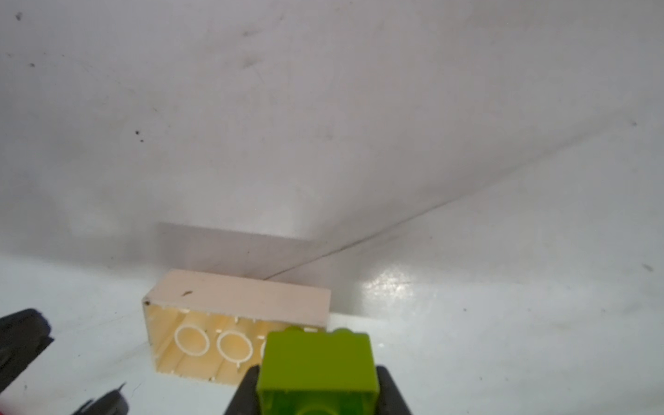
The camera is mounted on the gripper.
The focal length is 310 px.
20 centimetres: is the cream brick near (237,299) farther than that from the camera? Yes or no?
No
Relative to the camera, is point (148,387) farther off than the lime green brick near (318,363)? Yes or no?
Yes
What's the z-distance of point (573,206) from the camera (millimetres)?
Estimated at 104 millimetres.
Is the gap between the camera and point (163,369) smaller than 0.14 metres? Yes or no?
Yes
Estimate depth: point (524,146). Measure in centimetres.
Around 10.0 centimetres.
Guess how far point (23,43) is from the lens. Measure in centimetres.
10.1 centimetres, roughly.
